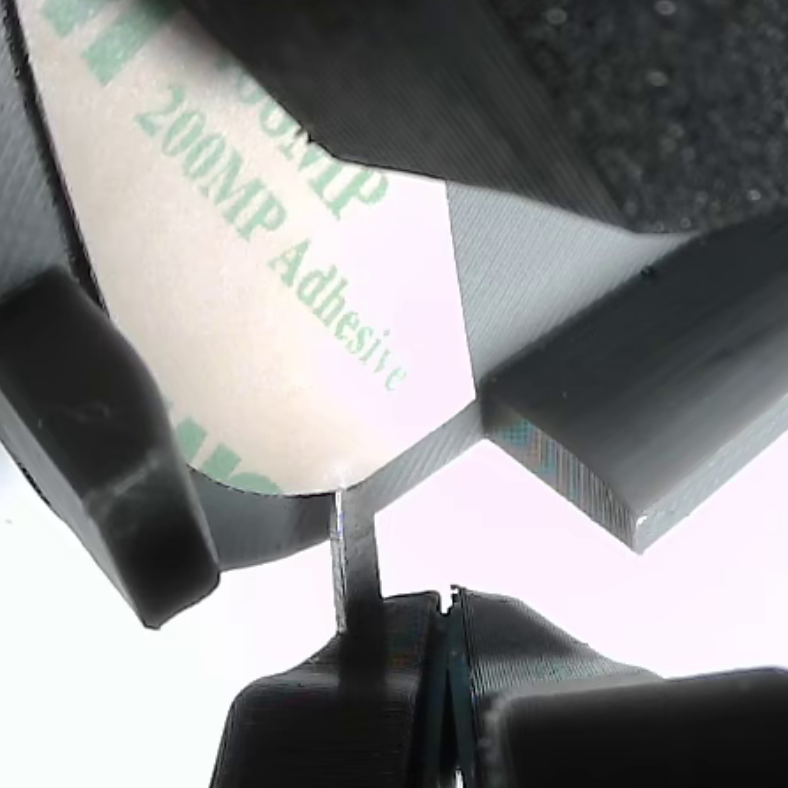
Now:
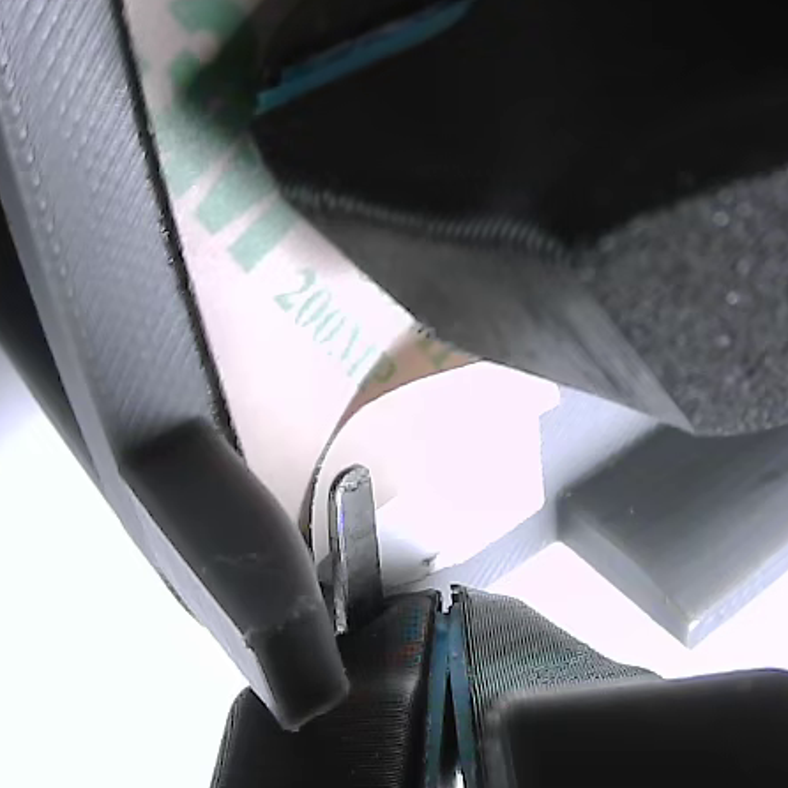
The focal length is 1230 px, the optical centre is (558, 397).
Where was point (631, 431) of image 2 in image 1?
[565, 304]
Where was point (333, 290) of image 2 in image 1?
[207, 110]
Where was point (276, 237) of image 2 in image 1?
[138, 42]
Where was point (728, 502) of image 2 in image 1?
[677, 384]
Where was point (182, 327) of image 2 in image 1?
[32, 154]
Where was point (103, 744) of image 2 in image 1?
[15, 703]
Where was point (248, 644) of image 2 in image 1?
[88, 512]
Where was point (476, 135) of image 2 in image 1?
out of view
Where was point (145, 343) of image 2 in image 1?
out of view
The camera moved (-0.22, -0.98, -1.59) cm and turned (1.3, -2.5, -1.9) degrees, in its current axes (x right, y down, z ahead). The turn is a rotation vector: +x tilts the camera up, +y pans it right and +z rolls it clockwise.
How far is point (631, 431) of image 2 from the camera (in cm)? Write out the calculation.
Same point in image 1: (565, 304)
Lens distortion: small
Corrected for the turn = (565, 304) rotated by (-1.3, 2.5, 1.9) degrees = (621, 333)
Shift in y = 333 - 431 = -98 px
Pixels from centre = 333 - 397 = -64 px
Depth = (focal length * move down - pixels from centre * move ahead) / shift = (1230 * (-0.98) - (-64) * (-1.59)) / (-98) = (-1205.4 - 101.76) / (-98) = -1307.16 / (-98) = 13.3 cm
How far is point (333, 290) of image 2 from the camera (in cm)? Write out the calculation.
Same point in image 1: (207, 110)
Lens distortion: too large to triangulate
Depth: about 9.4 cm
